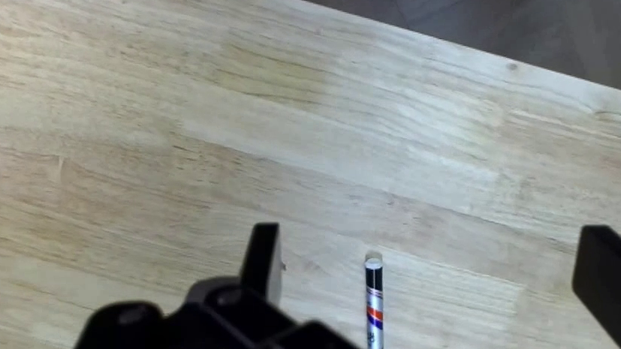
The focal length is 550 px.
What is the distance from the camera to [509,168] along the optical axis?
47.4cm

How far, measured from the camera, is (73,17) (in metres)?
0.472

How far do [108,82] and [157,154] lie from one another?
0.074 meters

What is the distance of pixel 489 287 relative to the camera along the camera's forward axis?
508mm

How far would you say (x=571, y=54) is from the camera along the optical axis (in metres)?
1.136

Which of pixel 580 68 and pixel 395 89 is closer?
pixel 395 89

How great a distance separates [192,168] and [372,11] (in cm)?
77.6

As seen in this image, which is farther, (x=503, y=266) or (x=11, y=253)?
(x=11, y=253)

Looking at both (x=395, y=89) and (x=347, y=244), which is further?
(x=347, y=244)

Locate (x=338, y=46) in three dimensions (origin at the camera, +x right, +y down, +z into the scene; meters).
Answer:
(0.023, -0.106, 0.458)

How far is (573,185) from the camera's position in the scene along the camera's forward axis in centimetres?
47.3

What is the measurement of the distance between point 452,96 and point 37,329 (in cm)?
46.7

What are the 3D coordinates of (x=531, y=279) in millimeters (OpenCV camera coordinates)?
(204, 97, 501)

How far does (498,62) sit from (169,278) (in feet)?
1.179

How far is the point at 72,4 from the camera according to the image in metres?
0.469

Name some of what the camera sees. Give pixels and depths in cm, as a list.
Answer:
- pen (375, 311): 51.0 cm

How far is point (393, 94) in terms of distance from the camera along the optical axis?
46.5cm

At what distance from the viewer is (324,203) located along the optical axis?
0.499 meters
